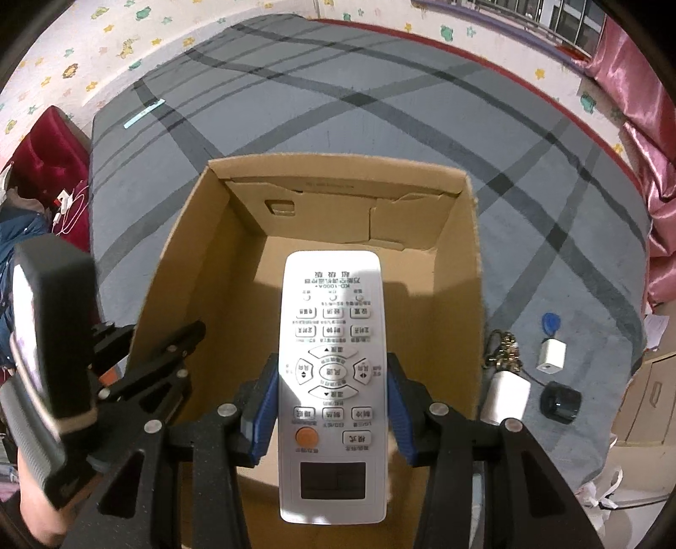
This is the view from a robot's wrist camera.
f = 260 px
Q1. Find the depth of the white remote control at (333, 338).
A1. 4 inches

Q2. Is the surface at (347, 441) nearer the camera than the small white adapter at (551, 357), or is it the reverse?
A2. the surface at (347, 441)

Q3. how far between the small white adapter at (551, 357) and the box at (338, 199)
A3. 11 inches

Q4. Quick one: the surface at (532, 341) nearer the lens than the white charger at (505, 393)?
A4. nope

